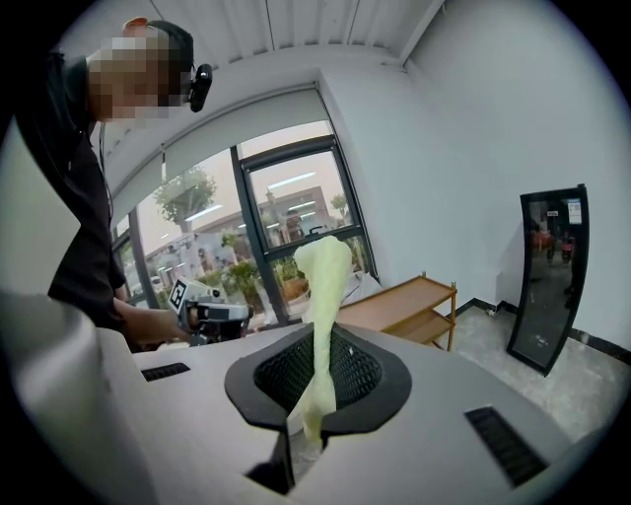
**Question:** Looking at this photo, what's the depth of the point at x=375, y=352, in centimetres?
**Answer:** Close to 6.4 cm.

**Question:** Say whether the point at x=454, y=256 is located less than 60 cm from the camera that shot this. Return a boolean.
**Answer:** false

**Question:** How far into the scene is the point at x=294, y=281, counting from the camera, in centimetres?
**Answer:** The point at x=294, y=281 sits about 140.0 cm away.

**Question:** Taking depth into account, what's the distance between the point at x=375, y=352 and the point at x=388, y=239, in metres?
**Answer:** About 1.021 m, straight-line.

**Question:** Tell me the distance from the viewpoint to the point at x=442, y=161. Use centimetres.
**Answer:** I'd say 95.9 cm.

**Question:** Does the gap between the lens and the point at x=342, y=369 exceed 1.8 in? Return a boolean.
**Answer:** true

